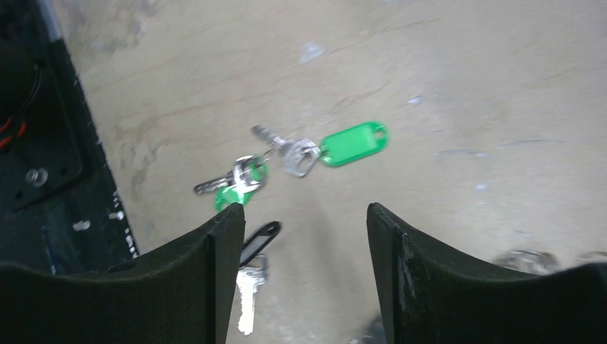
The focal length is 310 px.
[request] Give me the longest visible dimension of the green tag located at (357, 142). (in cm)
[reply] around 4.7cm
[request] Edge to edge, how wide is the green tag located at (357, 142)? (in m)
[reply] around 0.022m
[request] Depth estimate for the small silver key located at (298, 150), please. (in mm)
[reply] around 218mm
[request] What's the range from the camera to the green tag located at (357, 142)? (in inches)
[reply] around 8.3in
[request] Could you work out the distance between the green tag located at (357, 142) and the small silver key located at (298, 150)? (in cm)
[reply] around 4.1cm
